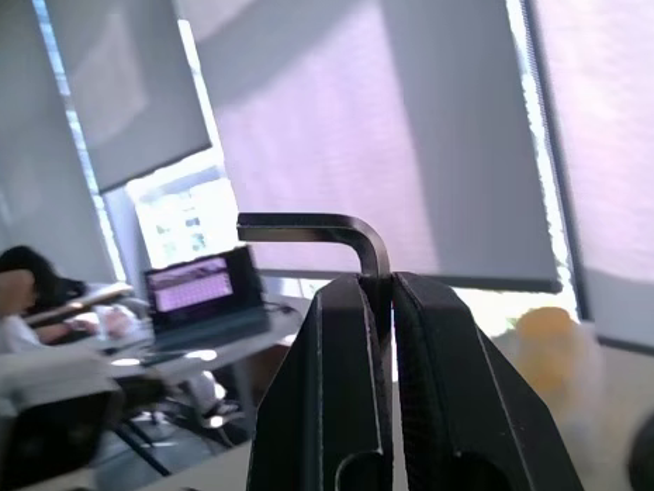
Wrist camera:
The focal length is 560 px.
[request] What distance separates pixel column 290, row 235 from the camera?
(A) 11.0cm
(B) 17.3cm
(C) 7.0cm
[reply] (A) 11.0cm
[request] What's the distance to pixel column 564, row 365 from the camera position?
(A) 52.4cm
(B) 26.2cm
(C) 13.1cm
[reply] (A) 52.4cm
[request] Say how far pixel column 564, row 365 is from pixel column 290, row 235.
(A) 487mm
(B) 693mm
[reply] (A) 487mm
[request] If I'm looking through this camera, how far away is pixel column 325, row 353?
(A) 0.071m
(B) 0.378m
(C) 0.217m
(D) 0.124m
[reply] (A) 0.071m
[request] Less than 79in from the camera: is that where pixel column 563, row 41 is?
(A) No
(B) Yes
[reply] (B) Yes
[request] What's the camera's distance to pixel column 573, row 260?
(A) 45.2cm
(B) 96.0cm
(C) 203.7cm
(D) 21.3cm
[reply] (B) 96.0cm
